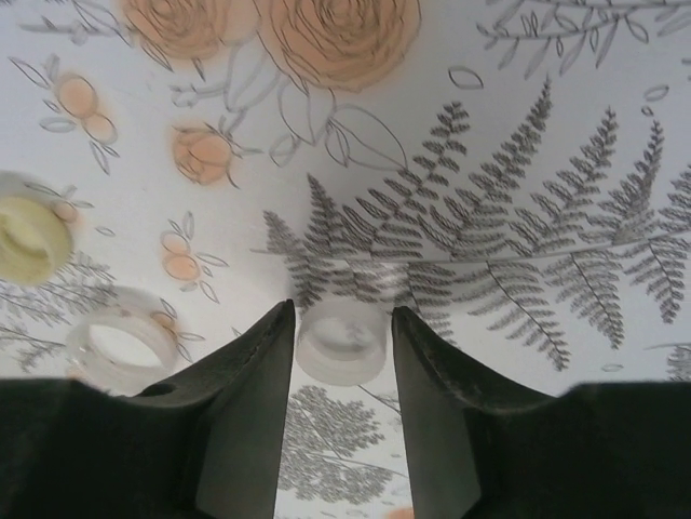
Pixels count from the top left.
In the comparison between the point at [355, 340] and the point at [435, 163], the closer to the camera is the point at [435, 163].
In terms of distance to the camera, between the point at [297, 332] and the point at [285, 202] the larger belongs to the point at [297, 332].
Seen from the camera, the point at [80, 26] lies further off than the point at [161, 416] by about 2.6 inches.
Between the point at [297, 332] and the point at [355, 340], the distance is 0.9 inches.
